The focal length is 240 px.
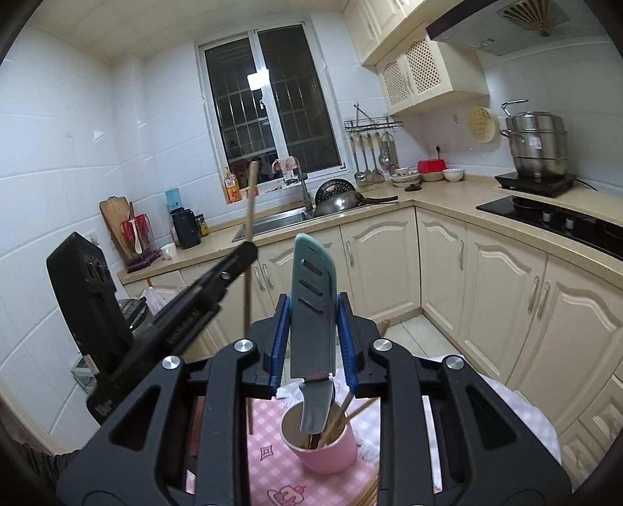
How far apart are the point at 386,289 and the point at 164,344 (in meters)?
1.33

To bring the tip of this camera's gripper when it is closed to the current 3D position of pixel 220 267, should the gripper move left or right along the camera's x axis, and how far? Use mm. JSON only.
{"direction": "left", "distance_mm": 67}

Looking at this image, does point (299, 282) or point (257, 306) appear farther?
point (257, 306)

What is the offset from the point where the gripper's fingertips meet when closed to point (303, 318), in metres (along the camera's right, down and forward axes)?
(-0.006, 0.002, -0.016)

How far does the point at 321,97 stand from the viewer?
5.126ft

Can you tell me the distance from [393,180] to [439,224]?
2.218ft

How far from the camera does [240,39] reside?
1328mm

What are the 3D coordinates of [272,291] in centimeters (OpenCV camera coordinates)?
(-21.2, 26.3, 119.7)

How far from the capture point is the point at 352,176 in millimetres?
1694

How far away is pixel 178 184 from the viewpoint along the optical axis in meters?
1.46

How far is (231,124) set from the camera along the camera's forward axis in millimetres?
1525

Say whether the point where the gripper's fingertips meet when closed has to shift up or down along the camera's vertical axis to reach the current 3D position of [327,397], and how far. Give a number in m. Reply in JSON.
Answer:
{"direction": "down", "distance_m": 0.053}

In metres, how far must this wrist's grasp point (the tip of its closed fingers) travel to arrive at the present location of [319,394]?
0.05

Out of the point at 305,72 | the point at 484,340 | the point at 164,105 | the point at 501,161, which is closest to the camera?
the point at 484,340

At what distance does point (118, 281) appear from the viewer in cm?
102.4

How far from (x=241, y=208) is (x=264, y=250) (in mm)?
628

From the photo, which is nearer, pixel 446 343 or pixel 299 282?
pixel 299 282

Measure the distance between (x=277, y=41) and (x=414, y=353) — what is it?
232.8 centimetres

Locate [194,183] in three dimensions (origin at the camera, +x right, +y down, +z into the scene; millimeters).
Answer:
(-832, -393, 1495)

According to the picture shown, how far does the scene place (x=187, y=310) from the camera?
0.11m

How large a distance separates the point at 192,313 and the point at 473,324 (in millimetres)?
1142

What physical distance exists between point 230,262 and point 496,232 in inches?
33.09

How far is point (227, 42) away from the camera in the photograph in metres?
1.31

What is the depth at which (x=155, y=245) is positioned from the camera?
135.9 centimetres

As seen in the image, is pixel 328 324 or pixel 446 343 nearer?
pixel 328 324

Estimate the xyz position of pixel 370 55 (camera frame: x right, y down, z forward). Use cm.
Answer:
(39.0, -126.7, 126.8)

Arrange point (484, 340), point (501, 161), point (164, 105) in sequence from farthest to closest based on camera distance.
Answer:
point (164, 105), point (501, 161), point (484, 340)
